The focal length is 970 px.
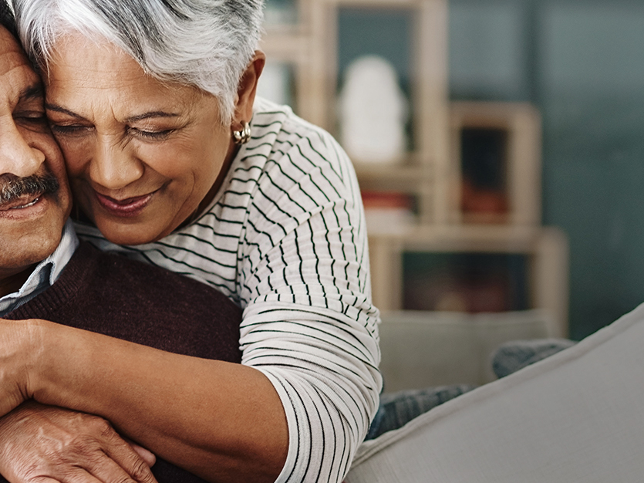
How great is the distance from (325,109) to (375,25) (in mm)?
452

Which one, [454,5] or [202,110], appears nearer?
[202,110]

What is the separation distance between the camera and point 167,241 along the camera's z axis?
3.69 feet

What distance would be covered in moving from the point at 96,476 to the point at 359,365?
0.96 ft

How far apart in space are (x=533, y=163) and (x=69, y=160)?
132 inches

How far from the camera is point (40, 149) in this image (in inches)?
39.6

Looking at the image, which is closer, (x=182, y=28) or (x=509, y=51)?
(x=182, y=28)

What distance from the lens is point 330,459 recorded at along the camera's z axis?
98cm

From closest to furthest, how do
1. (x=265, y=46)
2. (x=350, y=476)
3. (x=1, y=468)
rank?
(x=1, y=468) → (x=350, y=476) → (x=265, y=46)

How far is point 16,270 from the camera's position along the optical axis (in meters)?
1.10

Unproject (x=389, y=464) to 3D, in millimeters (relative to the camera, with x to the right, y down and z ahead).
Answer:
(75, 245, 1067)

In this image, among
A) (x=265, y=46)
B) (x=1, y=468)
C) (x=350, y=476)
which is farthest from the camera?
(x=265, y=46)

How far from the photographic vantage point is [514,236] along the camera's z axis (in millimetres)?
4150

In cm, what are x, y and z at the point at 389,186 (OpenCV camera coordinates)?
(29, -23, 408)

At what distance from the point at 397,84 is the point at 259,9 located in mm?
3016

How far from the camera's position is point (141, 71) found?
96 cm

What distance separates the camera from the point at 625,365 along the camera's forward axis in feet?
3.63

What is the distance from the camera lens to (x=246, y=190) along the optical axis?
1110 mm

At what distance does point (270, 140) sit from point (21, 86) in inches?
11.9

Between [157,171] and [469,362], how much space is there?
3.48 ft

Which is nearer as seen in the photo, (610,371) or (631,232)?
(610,371)

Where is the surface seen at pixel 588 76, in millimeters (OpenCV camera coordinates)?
(1173, -726, 4266)

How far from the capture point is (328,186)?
1104mm
